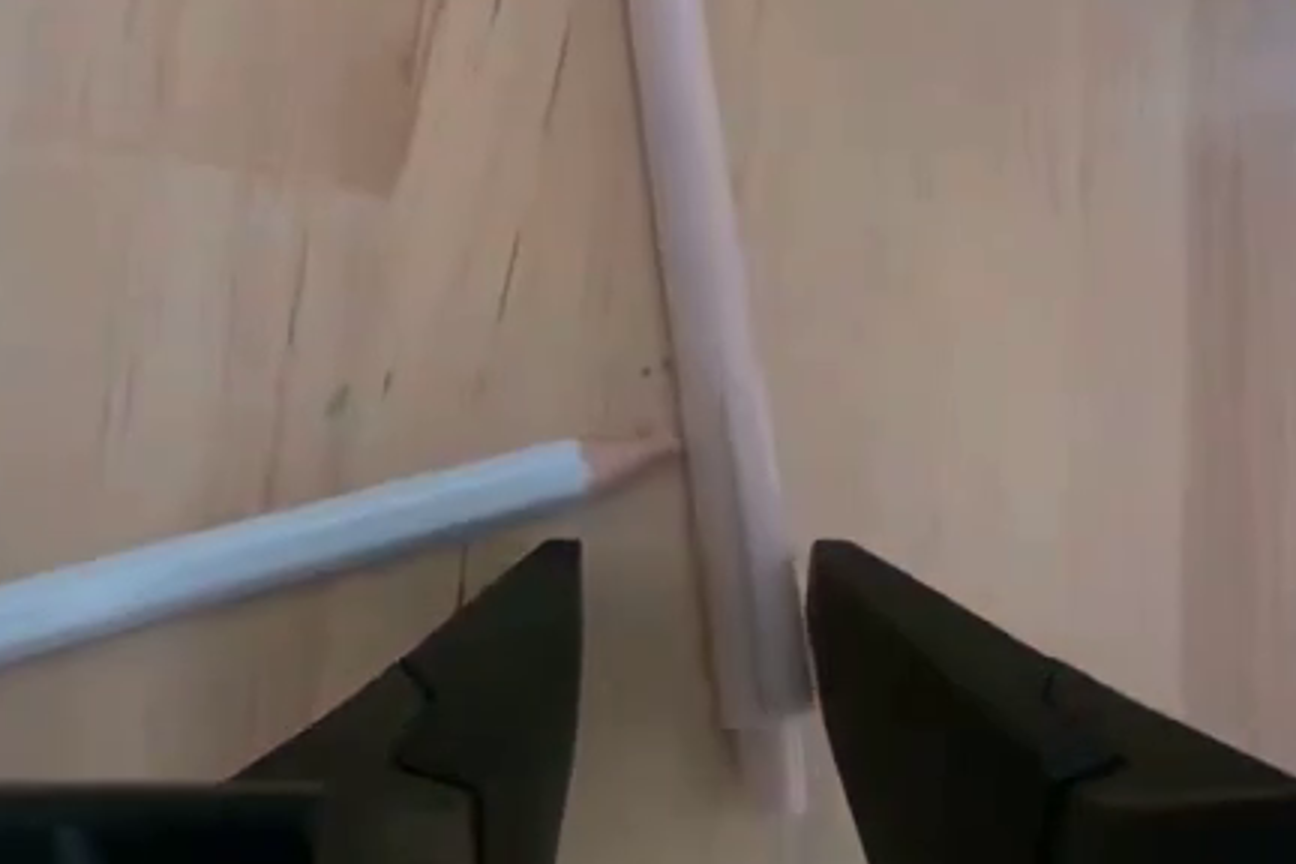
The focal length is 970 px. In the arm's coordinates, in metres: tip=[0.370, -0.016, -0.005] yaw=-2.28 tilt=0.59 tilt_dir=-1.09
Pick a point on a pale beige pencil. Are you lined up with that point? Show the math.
Pale beige pencil: at (697, 379)
Going straight down, the gripper lands at: (703, 577)
Gap right in the image ≈ -0.001 m
Gap up in the image ≈ 0.023 m
Image right, in the arm's axes = (cos(yaw), sin(yaw)) = (cos(-2.28), sin(-2.28)) = (-0.651, -0.759)
Image up, in the arm's axes = (-sin(yaw), cos(yaw)) = (0.759, -0.651)
Move = gap right × image right + gap up × image up = -0.001 × (-0.651, -0.759) + 0.023 × (0.759, -0.651) = (0.018, -0.014) m
Goal = tip + move = (0.370, -0.016) + (0.018, -0.014) = (0.388, -0.030) m
Distance to move = √(0.018² + (-0.014)²) = 0.023 m
Lined up (within 0.02 m)? 0.023 ≥ 0.02, so no
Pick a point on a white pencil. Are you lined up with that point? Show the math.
White pencil: at (115, 601)
Going straight down, the gripper lands at: (703, 577)
Gap right in the image ≈ -0.061 m
Gap up in the image ≈ -0.003 m
Image right, in the arm's axes = (cos(yaw), sin(yaw)) = (cos(-2.28), sin(-2.28)) = (-0.651, -0.759)
Image up, in the arm's axes = (-sin(yaw), cos(yaw)) = (0.759, -0.651)
Move = gap right × image right + gap up × image up = -0.061 × (-0.651, -0.759) + (-0.003) × (0.759, -0.651) = (0.037, 0.048) m
Goal = tip + move = (0.370, -0.016) + (0.037, 0.048) = (0.407, 0.032) m
Distance to move = √(0.037² + 0.048²) = 0.061 m
Lined up (within 0.02 m)? 0.061 ≥ 0.02, so no
